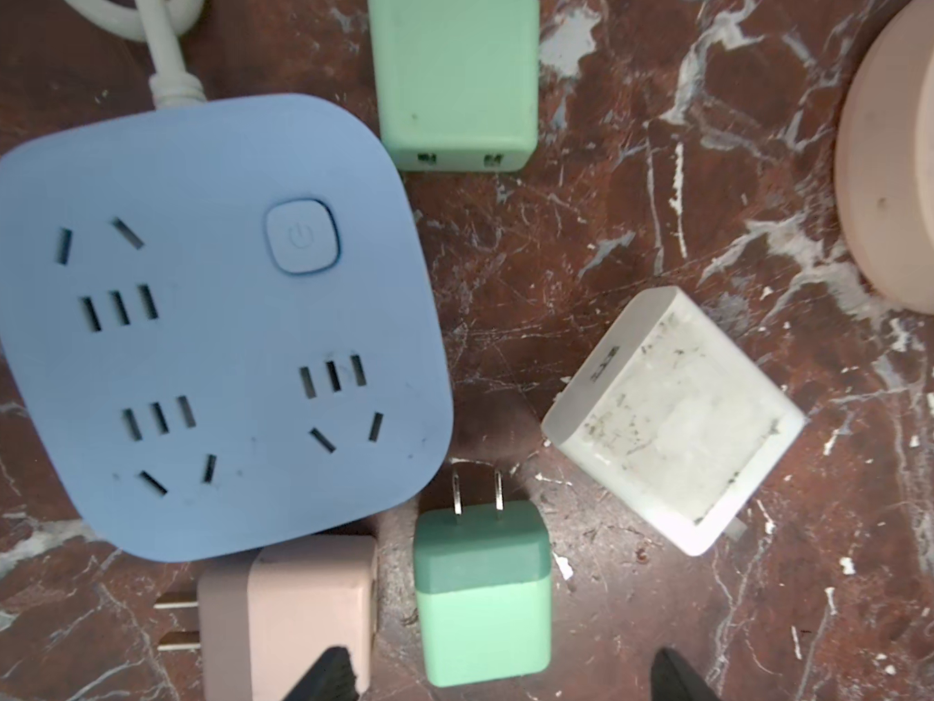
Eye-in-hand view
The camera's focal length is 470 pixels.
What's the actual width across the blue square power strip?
roughly 0.098 meters

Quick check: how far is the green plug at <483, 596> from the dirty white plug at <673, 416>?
roughly 0.074 meters

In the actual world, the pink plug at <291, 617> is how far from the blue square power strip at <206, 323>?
roughly 0.077 meters

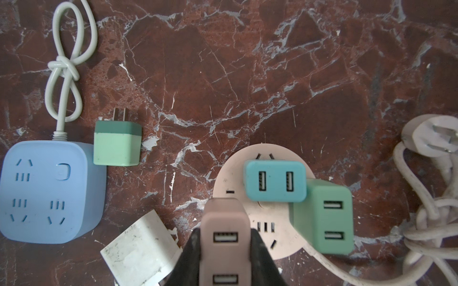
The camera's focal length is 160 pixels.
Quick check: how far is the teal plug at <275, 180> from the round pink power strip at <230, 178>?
roughly 0.055 meters

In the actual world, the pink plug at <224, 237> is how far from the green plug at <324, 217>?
roughly 0.069 meters

